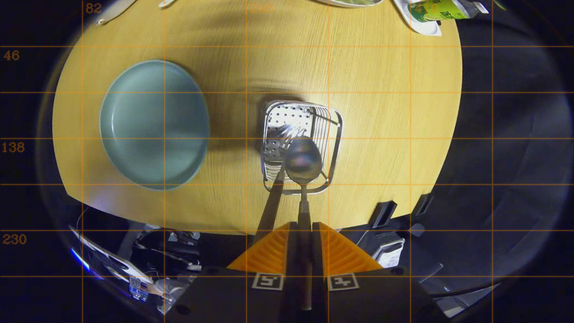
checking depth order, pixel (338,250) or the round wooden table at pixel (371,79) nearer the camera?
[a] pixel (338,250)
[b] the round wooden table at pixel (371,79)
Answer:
[a] pixel (338,250)
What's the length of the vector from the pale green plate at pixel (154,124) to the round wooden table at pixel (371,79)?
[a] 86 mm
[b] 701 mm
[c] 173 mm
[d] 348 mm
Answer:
[d] 348 mm
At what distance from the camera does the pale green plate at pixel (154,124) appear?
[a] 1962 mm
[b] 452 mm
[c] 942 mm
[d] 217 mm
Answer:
[d] 217 mm
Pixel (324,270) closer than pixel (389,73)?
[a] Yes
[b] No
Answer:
[a] Yes
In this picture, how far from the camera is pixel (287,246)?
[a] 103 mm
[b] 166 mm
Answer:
[a] 103 mm
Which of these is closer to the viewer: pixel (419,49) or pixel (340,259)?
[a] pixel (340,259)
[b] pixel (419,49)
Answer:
[a] pixel (340,259)
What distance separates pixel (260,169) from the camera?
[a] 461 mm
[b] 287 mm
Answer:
[b] 287 mm
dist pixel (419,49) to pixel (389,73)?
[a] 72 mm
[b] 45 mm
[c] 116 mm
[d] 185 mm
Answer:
[c] 116 mm
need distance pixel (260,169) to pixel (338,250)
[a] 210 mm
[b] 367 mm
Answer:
[a] 210 mm
